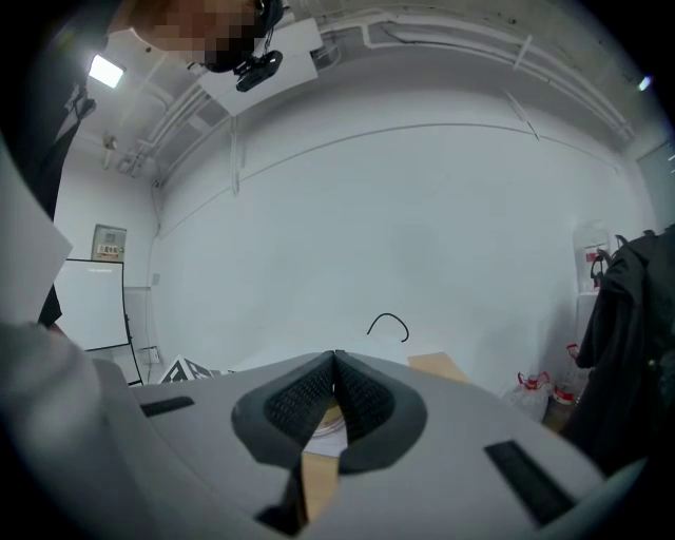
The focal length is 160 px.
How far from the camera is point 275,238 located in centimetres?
92.3

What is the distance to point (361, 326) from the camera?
2.614ft

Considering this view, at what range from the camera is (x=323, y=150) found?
879 mm

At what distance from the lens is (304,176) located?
89.9 cm

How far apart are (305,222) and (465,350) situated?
114.5 cm

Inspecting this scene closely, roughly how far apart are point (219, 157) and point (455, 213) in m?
1.948

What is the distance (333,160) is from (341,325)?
3.163 feet

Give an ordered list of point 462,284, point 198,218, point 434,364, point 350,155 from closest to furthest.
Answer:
point 434,364, point 462,284, point 350,155, point 198,218

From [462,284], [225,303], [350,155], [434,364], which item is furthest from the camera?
[225,303]

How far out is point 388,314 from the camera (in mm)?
755

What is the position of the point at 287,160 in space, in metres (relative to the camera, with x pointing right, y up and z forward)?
(-0.344, 0.748, 0.935)

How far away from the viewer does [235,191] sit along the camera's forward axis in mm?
1021

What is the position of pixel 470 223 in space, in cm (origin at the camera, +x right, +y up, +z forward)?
(70.4, 25.1, 68.0)

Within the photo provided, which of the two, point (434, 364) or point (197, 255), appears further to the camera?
point (197, 255)

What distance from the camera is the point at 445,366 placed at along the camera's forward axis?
56.9 centimetres

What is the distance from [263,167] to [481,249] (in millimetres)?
1481

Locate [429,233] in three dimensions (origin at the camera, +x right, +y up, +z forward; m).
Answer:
(0.467, 0.187, 0.734)

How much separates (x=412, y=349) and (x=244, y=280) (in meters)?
1.098

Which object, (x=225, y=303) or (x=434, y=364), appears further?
(x=225, y=303)

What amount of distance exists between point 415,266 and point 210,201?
64.21 inches

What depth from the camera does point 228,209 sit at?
103.5cm

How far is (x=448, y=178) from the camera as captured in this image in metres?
0.710

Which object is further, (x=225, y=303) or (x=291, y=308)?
(x=225, y=303)
